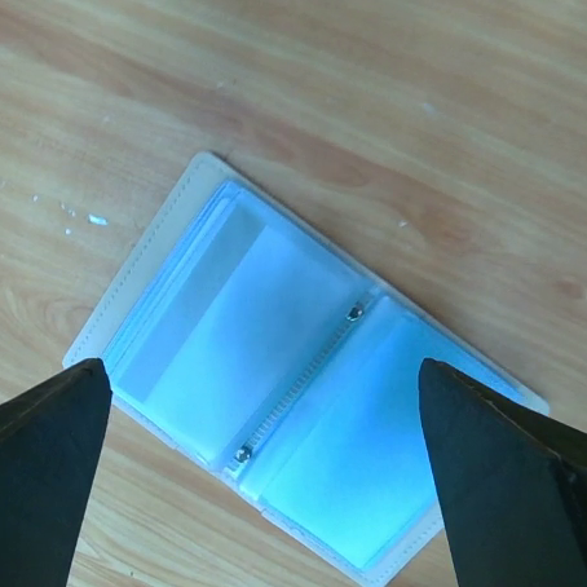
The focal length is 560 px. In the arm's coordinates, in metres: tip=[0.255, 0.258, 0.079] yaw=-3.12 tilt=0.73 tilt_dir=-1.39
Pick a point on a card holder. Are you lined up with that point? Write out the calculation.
Card holder: at (263, 345)
Where the gripper would land if lowered straight down: (272, 329)
Error right in the image ~ -0.003 m
Error up in the image ~ -0.006 m
Image right, in the arm's axes = (cos(yaw), sin(yaw)) = (cos(-3.12), sin(-3.12)) = (-1.000, -0.022)
Image up, in the arm's axes = (-sin(yaw), cos(yaw)) = (0.022, -1.000)
Move = error right * image right + error up * image up = -0.003 * (-1.000, -0.022) + (-0.006) * (0.022, -1.000) = (0.003, 0.006) m
Goal = tip + move = (0.255, 0.258) + (0.003, 0.006) = (0.258, 0.264) m
Length of the move = sqrt(0.003**2 + 0.006**2) = 0.007 m
Lined up (within 0.02 m)? 0.007 < 0.02, so yes
